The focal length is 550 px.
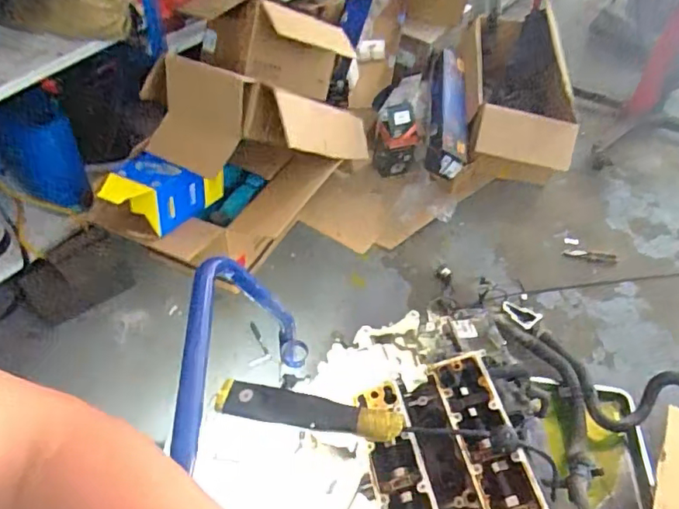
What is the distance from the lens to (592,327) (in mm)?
1914

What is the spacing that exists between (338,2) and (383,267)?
1.24 metres

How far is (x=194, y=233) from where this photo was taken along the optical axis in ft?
5.50

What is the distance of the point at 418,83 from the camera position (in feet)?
8.54

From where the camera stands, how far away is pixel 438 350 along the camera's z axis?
1218 millimetres

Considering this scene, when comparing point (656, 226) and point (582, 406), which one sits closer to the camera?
point (582, 406)

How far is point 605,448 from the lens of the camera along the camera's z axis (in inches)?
63.12

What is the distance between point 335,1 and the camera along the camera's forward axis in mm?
2521

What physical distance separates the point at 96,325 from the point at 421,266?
1130mm

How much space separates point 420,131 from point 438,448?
4.580ft

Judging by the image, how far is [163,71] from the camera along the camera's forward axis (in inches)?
64.66

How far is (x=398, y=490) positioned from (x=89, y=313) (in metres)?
1.28

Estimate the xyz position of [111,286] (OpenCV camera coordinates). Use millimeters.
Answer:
(-735, 108, 1793)

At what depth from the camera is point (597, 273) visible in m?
2.10

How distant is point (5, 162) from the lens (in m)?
1.79

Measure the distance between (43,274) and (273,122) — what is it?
86.5cm

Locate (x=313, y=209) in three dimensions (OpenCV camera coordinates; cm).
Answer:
(-9.5, -16.9, 211.7)

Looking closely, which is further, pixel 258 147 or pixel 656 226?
pixel 656 226

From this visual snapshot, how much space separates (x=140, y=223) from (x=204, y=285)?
870mm

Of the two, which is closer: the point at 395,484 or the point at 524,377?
the point at 395,484

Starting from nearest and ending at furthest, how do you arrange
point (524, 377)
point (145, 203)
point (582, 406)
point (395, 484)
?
point (395, 484) → point (524, 377) → point (145, 203) → point (582, 406)

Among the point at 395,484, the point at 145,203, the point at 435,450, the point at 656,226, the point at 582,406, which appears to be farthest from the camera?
the point at 656,226

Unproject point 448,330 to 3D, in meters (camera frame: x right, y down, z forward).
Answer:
(0.265, 0.185, 1.314)
